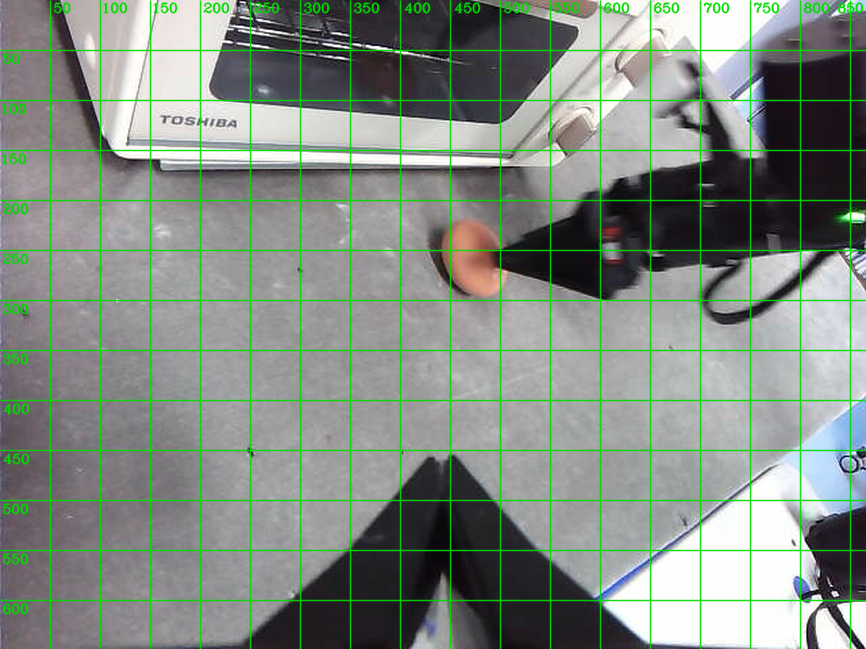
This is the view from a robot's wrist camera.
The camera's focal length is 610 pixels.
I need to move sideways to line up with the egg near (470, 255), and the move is 18 millimeters to the right.
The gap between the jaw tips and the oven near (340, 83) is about 288 millimeters.
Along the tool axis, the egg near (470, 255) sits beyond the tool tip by 324 millimeters.
